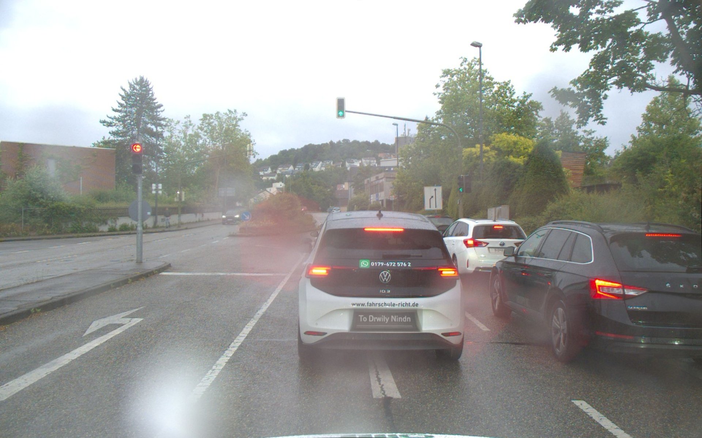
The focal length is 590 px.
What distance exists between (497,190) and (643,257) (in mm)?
24308

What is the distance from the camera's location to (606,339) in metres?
5.62

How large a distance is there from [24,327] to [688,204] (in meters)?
11.4

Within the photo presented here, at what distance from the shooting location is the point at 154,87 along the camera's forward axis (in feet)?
261

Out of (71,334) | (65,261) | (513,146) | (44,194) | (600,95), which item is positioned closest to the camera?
(71,334)

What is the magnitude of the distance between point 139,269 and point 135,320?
7.18 m

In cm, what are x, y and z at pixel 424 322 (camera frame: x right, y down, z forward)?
(66, 99, 577)

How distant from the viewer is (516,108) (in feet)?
188

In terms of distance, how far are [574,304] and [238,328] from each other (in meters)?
4.24

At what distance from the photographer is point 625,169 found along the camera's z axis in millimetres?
24464

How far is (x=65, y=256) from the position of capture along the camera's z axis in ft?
69.7

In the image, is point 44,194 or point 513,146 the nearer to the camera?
point 44,194

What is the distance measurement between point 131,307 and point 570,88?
12007 millimetres

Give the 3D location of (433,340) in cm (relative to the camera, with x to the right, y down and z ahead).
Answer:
(74, 116, 575)

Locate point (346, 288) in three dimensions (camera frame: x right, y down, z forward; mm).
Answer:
(-103, 688, 5803)

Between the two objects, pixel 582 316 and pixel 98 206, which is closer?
pixel 582 316

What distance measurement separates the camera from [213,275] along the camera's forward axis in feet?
47.8

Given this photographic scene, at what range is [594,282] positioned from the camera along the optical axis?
5.74 meters

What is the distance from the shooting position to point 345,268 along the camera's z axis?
5.84 m

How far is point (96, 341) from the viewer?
704 centimetres

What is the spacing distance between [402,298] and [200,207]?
63273mm

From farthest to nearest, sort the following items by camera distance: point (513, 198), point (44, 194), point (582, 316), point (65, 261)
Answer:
1. point (44, 194)
2. point (513, 198)
3. point (65, 261)
4. point (582, 316)

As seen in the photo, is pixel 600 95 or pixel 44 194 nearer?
pixel 600 95
